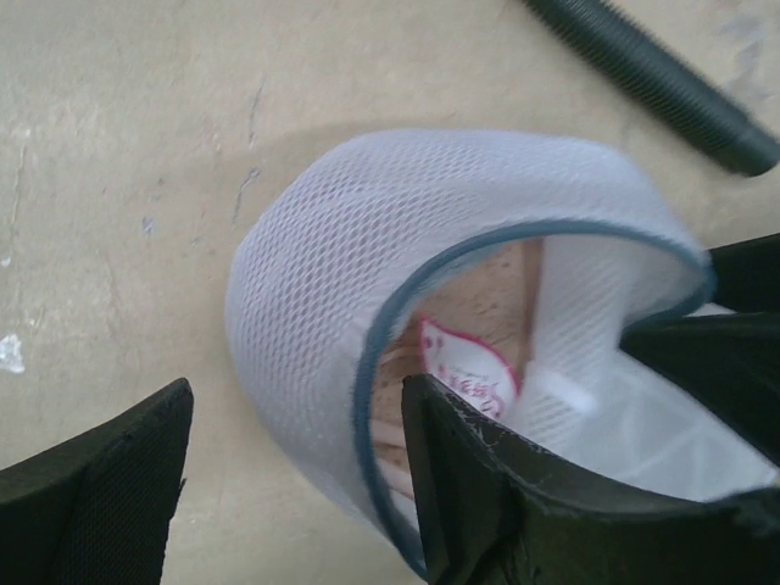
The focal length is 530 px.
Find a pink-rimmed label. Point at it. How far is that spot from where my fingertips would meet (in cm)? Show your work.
Where the fingertips would meet: at (305, 386), depth ~ 14.8 cm
Pink-rimmed label: at (463, 362), depth ~ 22.4 cm
Forward = object depth - fingertip depth = 22.4 - 14.8 = 7.6 cm
Right of the fingertips ~ 6.3 cm
Down from the fingertips ~ 0.3 cm
Straight-line distance = sqrt(forward**2 + right**2 + down**2) = sqrt(7.6**2 + 6.3**2 + 0.3**2) = 9.9 cm
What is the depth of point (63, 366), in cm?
23.8
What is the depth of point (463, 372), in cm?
22.3
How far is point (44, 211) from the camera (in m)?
0.237
